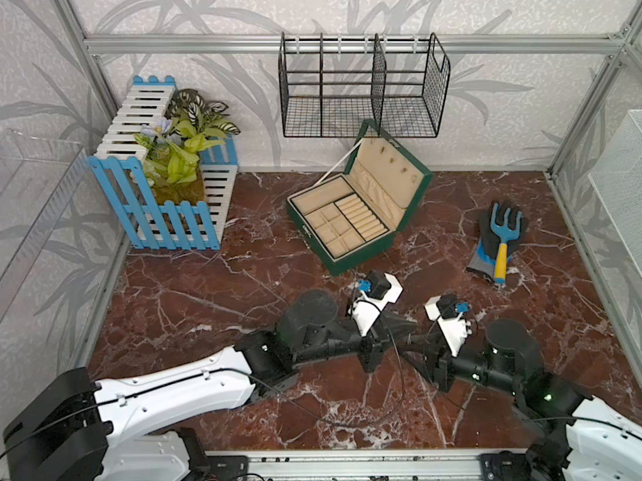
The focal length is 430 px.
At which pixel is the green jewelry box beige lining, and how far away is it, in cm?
(346, 218), 105.2 cm
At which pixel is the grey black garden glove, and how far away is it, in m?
(482, 264), 1.030 m
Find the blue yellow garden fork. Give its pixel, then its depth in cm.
(505, 231), 107.4 cm
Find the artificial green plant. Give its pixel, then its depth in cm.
(172, 146), 89.9 cm
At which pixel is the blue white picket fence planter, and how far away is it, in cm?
(118, 164), 86.4 cm
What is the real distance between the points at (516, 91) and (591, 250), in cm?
45.3
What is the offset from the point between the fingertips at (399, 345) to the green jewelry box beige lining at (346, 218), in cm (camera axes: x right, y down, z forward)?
-8.4, -21.7, 28.3
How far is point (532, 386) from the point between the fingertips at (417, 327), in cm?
18.1
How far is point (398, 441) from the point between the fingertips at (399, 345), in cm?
18.5
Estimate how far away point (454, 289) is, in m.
0.994
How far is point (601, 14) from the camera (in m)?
0.937
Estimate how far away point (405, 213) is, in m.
1.004
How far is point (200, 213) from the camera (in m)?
0.959
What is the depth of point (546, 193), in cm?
118.8
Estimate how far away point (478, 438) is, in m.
0.798
